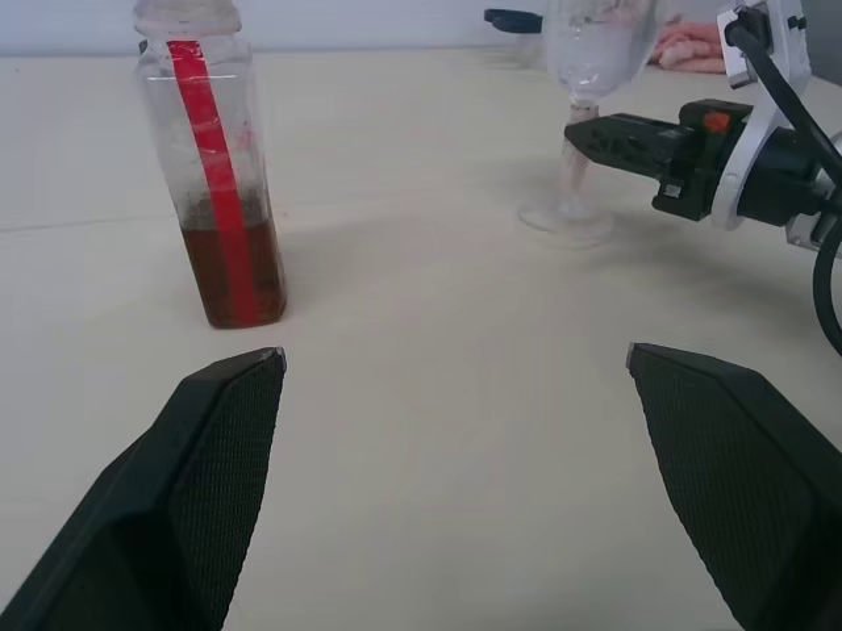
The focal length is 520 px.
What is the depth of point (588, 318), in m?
0.291
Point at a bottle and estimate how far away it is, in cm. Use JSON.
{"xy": [194, 72], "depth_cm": 19.5}
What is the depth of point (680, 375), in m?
0.085
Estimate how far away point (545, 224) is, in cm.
35.8
